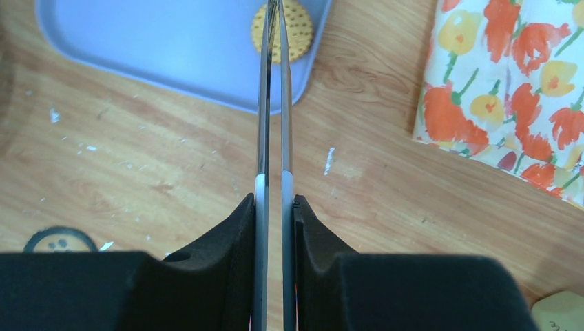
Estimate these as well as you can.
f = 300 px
Any idea how far the point at 576,209 is from the point at 394,276?
A: 50.2 inches B: 13.6 inches C: 7.1 inches D: 26.2 inches
B
Tell me how far into the scene the point at 194,198 sits, measured from the camera.
A: 104.4 inches B: 49.5 inches C: 11.1 inches D: 23.4 inches
C
I want the one farther from the camera, the point at 394,276 or the point at 141,153.
A: the point at 141,153 B: the point at 394,276
A
distance the point at 514,81 and the point at 525,42
Give it in inches.
1.3 inches
The point at 514,81 is how far from the camera?
A: 17.8 inches B: 8.9 inches
B
Is it the point at 576,209 or the point at 525,42 that's closer to the camera?
A: the point at 576,209 B: the point at 525,42
B
At what distance from the camera does the point at 382,143 appear?
A: 10.3 inches B: 6.2 inches C: 2.3 inches D: 3.8 inches
A
In three-dimensional space, how far apart are the point at 194,198 and the point at 141,153?
A: 1.6 inches B: 2.5 inches
B
